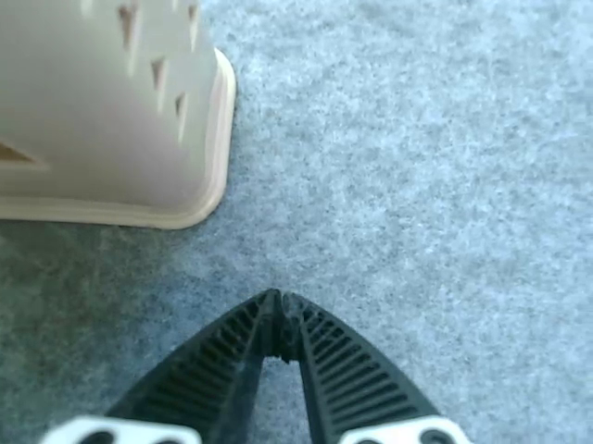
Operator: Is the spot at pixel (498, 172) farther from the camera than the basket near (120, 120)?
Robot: Yes.
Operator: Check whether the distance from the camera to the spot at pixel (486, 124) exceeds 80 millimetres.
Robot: Yes.
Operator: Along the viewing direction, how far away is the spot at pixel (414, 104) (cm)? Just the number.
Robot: 16.0
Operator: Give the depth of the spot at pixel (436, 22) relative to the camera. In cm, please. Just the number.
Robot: 16.8
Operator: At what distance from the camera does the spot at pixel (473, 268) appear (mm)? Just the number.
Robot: 147
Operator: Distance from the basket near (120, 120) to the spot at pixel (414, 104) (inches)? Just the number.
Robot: 4.4
